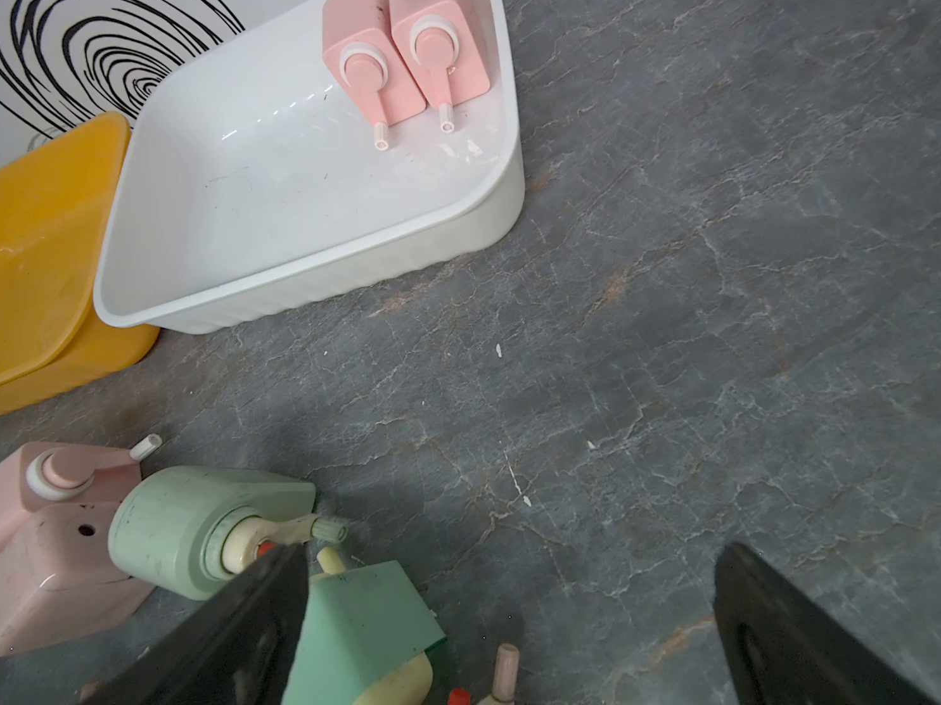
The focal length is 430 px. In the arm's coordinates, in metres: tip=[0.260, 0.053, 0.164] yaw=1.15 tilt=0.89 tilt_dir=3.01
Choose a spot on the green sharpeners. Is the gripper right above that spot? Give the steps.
Green sharpeners: pixel (361, 622)
Where the gripper would land: (604, 530)
Error right in the image ≈ -0.104 m
Error up in the image ≈ -0.035 m
Image right, in the arm's axes = (cos(yaw), sin(yaw)) = (cos(1.15), sin(1.15)) = (0.408, 0.913)
Image up, in the arm's axes = (-sin(yaw), cos(yaw)) = (-0.913, 0.408)
Move = error right × image right + error up × image up = -0.104 × (0.408, 0.913) + (-0.035) × (-0.913, 0.408) = (-0.010, -0.109) m
Target = tip + move = (0.260, 0.053) + (-0.010, -0.109) = (0.250, -0.056) m
Distance to move = √((-0.010)² + (-0.109)²) = 0.109 m
Lined up (within 0.02 m)? 0.109 ≥ 0.02, so no
